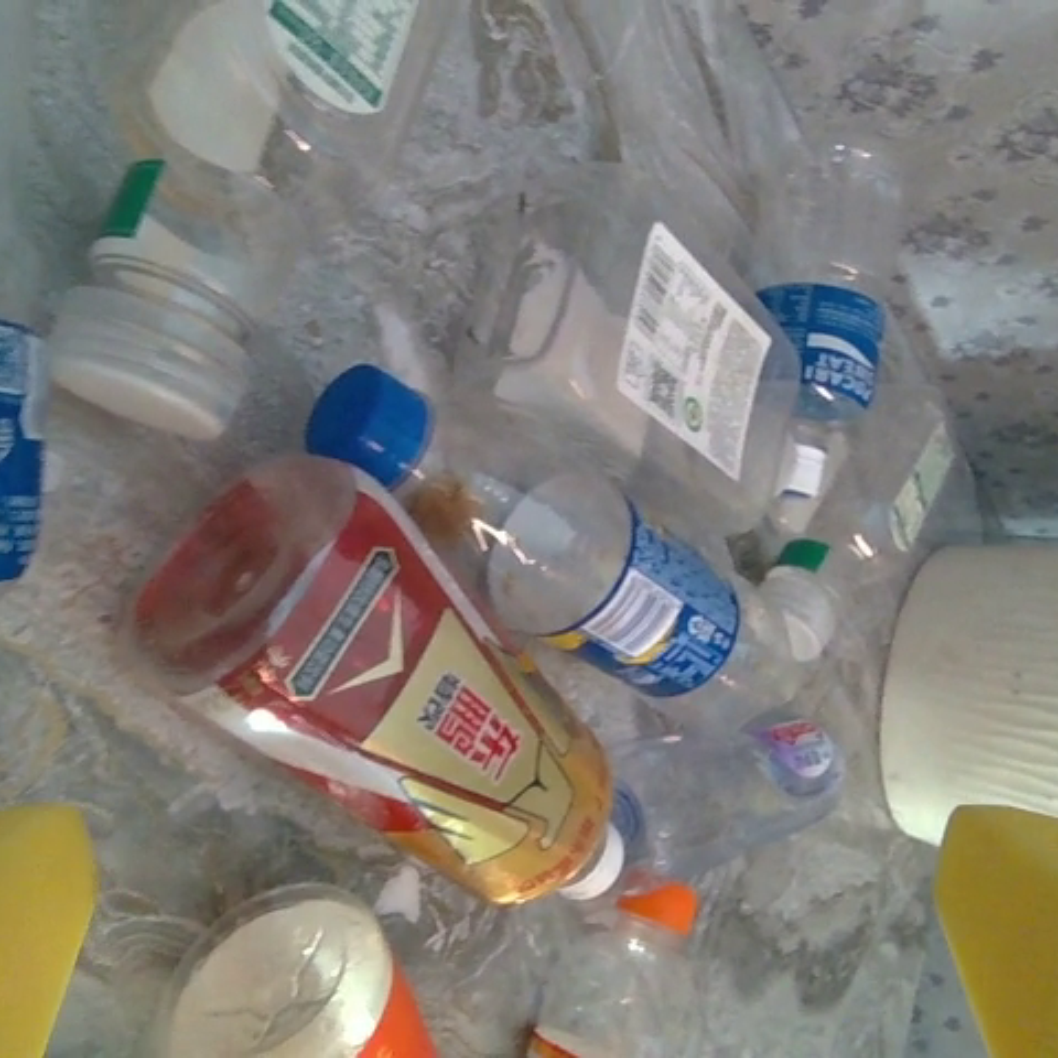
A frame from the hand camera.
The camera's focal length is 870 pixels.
Which has the lower depth value, the red-and-gold label at pixel (x=380, y=684) or the blue label at pixel (x=671, y=629)?

The red-and-gold label.

Is the red-and-gold label at pixel (x=380, y=684)'s width bigger than 10 centimetres? True or false?

False.

Distance from the red-and-gold label at pixel (x=380, y=684) to the blue label at pixel (x=671, y=629)? A rough figure will do. Say it as you would aloud.

Thirteen centimetres.

